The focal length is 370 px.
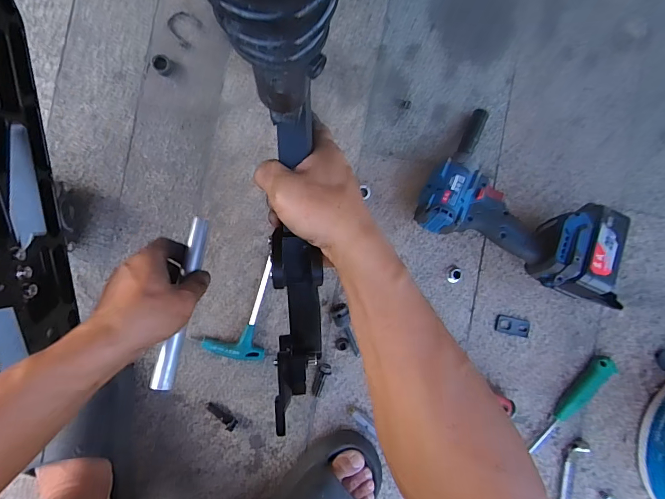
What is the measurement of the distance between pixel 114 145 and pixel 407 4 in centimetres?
44.7

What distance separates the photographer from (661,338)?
54.9cm

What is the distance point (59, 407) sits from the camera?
246 millimetres

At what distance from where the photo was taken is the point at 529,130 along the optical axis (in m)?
0.546

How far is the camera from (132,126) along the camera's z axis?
485mm

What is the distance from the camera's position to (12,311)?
0.288m

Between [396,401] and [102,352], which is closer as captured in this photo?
[396,401]

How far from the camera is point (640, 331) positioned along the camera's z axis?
0.561m

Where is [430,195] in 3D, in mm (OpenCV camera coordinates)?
(123, -68, 469)

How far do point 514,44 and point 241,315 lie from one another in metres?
0.549

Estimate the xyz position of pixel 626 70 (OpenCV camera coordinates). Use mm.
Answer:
(441, -269, 558)

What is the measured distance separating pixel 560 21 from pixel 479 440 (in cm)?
60.5

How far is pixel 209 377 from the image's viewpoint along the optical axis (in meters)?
0.499

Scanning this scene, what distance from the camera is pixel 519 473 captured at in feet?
0.704

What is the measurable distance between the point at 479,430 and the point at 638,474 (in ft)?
1.799

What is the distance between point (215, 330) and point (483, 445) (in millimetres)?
374

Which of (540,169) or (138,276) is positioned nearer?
(138,276)

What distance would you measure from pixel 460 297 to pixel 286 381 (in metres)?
0.312

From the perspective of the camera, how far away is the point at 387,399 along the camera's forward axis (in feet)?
0.802

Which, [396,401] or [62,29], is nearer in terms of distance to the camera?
[396,401]

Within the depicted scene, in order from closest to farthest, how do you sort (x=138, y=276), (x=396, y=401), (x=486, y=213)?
1. (x=396, y=401)
2. (x=138, y=276)
3. (x=486, y=213)

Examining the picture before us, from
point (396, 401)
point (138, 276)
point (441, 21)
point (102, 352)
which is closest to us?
point (396, 401)

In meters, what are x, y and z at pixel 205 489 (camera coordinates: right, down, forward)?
(-0.169, 0.321, 0.497)
